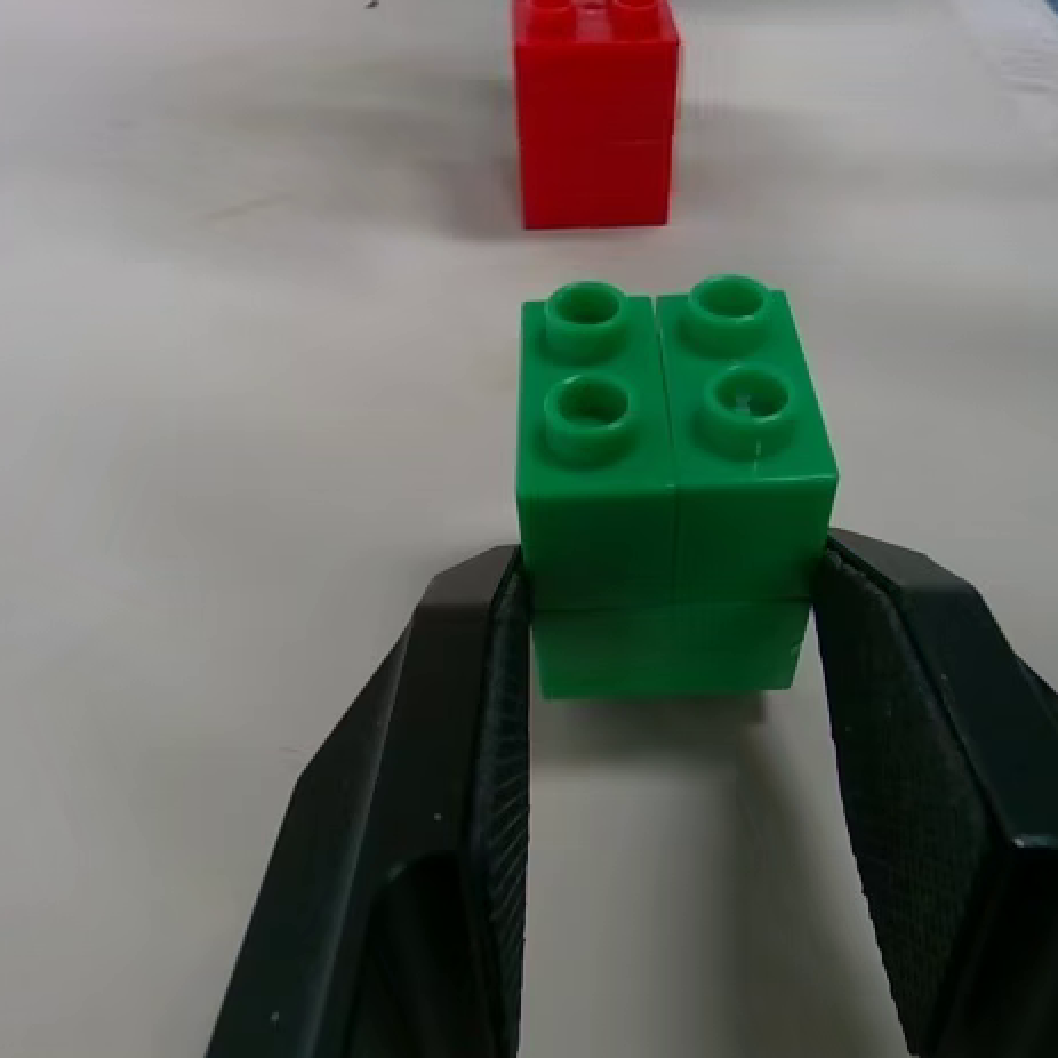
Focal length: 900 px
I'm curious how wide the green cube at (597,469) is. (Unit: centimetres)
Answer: 1.6 centimetres
